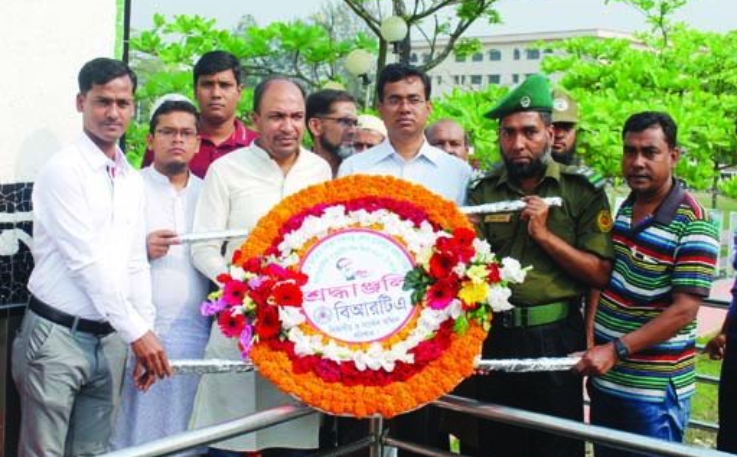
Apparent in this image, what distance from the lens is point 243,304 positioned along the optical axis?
7.40ft

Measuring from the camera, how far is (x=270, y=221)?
8.16ft

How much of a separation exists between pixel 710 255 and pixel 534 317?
0.66 metres

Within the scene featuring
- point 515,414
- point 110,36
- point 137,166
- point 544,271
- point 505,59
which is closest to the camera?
point 515,414

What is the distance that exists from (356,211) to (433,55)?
818 centimetres

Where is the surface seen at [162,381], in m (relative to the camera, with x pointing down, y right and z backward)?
(0.65, -0.87, -3.31)

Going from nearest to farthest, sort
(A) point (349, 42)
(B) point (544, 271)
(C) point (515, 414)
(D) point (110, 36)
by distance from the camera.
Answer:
(C) point (515, 414), (B) point (544, 271), (D) point (110, 36), (A) point (349, 42)

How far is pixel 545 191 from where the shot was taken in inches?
116

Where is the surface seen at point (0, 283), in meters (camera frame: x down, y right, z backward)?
(0.23, -1.53, -3.28)

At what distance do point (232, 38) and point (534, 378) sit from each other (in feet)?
23.7

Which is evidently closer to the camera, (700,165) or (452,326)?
(452,326)

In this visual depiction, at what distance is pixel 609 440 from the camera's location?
1.81m

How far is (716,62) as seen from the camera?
1242 cm

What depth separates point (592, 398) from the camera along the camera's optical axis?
3077mm

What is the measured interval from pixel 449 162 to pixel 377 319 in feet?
4.10

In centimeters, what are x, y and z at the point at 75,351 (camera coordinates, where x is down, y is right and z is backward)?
(45, -108, -289)

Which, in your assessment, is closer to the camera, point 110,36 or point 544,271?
point 544,271

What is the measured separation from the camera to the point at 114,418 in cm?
337

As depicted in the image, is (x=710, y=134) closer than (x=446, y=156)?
No

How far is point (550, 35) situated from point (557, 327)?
39.2 metres

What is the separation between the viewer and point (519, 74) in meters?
55.6

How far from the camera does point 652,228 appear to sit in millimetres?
2871

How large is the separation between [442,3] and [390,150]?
5895 mm
